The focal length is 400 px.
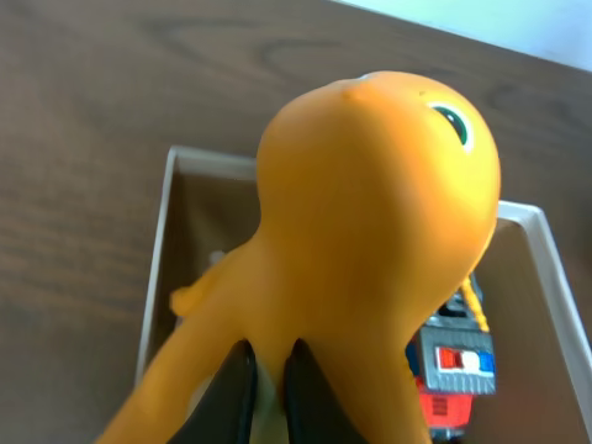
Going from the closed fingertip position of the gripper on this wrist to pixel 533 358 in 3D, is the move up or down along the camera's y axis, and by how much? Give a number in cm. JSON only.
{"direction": "down", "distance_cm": 2.7}

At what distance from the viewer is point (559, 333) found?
18.3cm

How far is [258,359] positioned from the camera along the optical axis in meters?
0.089

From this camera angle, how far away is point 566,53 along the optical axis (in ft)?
1.637

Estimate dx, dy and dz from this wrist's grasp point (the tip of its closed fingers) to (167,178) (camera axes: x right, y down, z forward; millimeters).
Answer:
(-44, -52, 66)

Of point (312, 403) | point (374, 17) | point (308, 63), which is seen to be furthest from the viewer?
point (374, 17)

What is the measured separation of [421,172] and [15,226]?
0.237 meters

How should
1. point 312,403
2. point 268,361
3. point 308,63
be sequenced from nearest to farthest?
point 312,403, point 268,361, point 308,63

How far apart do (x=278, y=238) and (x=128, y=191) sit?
19.2 cm

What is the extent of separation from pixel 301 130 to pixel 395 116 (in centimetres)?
2.2

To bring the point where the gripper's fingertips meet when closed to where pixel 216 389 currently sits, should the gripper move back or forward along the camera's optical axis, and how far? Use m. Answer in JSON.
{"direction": "back", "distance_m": 0.024}

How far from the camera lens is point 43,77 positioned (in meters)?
0.275

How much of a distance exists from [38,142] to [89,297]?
11.4cm

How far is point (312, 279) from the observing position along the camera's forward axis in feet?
0.308

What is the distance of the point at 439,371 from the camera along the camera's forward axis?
0.614 feet

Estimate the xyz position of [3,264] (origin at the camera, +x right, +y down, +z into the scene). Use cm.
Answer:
(-16.7, 2.4, 21.3)

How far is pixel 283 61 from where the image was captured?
1.183 feet

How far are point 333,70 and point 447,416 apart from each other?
29.6 centimetres

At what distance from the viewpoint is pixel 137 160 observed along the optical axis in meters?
0.270

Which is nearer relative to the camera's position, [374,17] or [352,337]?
[352,337]

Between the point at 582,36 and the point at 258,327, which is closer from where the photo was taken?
the point at 258,327

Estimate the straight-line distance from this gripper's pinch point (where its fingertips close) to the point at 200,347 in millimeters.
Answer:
15

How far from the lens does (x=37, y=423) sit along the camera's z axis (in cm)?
18.7

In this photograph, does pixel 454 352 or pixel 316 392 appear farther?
pixel 454 352

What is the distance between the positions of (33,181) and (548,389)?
11.73 inches

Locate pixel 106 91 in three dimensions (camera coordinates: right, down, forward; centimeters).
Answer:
(-14.1, -9.7, 28.7)

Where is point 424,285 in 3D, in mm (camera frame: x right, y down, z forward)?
(29, 14, 93)
